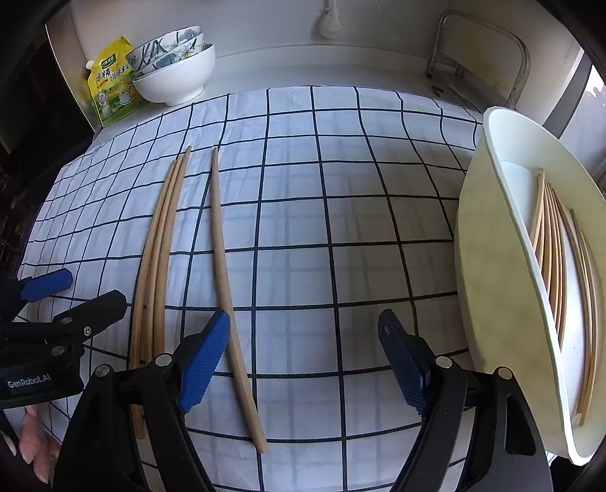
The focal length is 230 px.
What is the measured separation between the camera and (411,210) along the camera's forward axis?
0.16 metres

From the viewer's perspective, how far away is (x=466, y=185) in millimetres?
120

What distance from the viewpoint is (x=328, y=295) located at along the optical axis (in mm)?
133

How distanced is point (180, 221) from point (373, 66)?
40.8cm

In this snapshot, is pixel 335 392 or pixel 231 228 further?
pixel 231 228

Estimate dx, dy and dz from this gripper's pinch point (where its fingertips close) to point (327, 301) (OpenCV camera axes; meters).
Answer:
(0.012, -0.012, 0.002)

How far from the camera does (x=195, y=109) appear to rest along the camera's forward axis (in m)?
0.21

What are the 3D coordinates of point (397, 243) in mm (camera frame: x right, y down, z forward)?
(62, -10, 145)

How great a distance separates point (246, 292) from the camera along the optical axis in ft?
0.44

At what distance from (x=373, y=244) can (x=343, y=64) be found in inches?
14.36

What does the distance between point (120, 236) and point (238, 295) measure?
0.428 feet

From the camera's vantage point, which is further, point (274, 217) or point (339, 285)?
point (274, 217)

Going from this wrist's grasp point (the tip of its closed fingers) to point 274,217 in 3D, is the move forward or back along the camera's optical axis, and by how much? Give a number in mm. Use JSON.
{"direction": "forward", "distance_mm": 27}

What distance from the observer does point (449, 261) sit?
0.451 ft

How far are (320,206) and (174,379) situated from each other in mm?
136

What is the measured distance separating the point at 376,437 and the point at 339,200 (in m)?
0.15

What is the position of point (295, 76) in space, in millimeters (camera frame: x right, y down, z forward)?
(-13, -278, 276)

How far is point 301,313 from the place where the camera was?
0.421 ft

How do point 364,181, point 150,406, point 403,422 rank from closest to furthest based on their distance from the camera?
point 150,406
point 403,422
point 364,181

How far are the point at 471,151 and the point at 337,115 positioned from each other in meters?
0.16

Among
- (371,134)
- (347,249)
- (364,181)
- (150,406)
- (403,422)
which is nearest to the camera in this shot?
(150,406)

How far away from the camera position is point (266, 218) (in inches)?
6.17

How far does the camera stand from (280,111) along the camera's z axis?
0.21 metres

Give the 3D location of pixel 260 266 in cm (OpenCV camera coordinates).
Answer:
(-2.7, 0.5, 14.1)

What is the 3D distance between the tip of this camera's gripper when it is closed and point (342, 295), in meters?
0.03

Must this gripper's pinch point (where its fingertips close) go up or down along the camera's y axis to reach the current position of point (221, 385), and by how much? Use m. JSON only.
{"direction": "down", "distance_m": 0.035}

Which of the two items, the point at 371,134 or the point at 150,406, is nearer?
the point at 150,406
